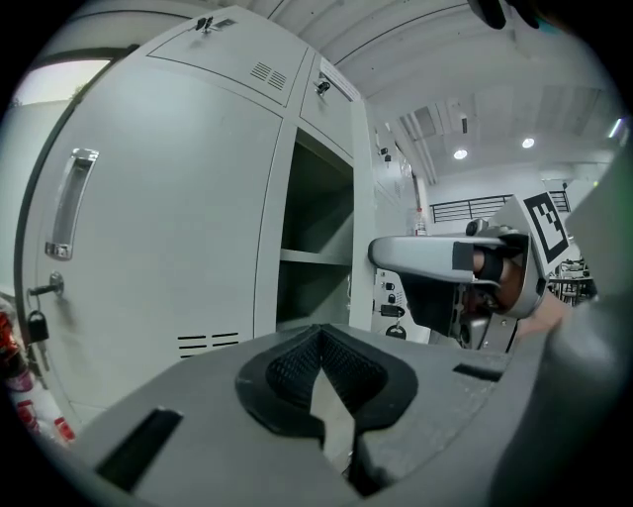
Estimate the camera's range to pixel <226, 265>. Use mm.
~146 millimetres

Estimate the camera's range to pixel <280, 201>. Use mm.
~192 millimetres

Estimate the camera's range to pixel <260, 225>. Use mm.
~173 millimetres

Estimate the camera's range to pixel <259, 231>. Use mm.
~173 millimetres

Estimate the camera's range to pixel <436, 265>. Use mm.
~91 millimetres

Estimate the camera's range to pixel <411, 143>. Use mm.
~3495 millimetres

